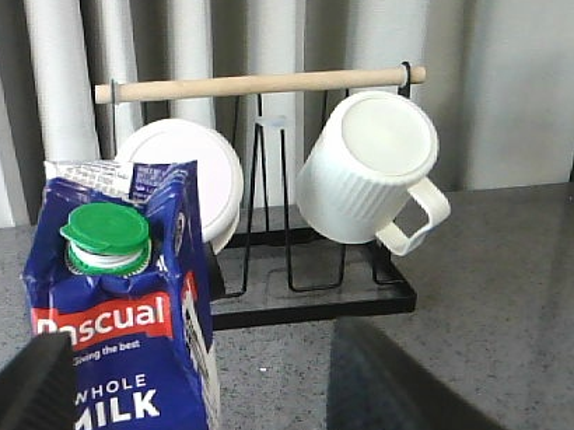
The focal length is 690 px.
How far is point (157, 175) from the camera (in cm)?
28.8
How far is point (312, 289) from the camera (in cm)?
54.3
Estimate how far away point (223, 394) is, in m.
0.45
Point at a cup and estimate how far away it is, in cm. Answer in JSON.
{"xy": [374, 156], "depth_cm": 44.9}
